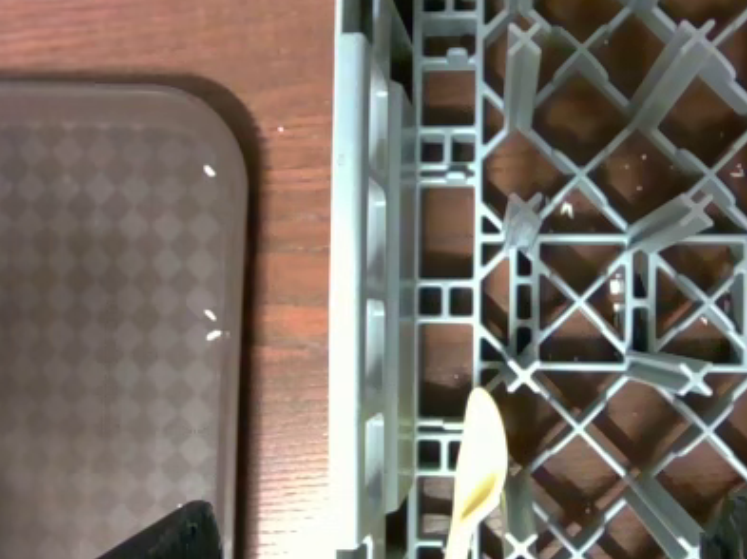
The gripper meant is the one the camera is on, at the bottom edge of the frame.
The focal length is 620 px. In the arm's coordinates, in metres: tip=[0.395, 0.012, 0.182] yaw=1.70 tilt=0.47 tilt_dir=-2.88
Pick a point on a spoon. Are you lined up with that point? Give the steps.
Spoon: pixel (483, 440)
Where the gripper would land: (481, 428)
Offset right in the picture ≈ 0.001 m
Offset up in the picture ≈ -0.005 m
Picture right, in the arm's axes = (cos(yaw), sin(yaw)) = (cos(1.70), sin(1.70)) = (-0.129, 0.992)
Picture up, in the arm's axes = (-sin(yaw), cos(yaw)) = (-0.992, -0.129)
Move = offset right × picture right + offset up × picture up = 0.001 × (-0.129, 0.992) + (-0.005) × (-0.992, -0.129) = (0.005, 0.002) m
New position = tip + move = (0.395, 0.012) + (0.005, 0.002) = (0.400, 0.014) m
Length of the move = √(0.005² + 0.002²) = 0.005 m
Lined up (within 0.02 m)? 0.005 < 0.02, so yes
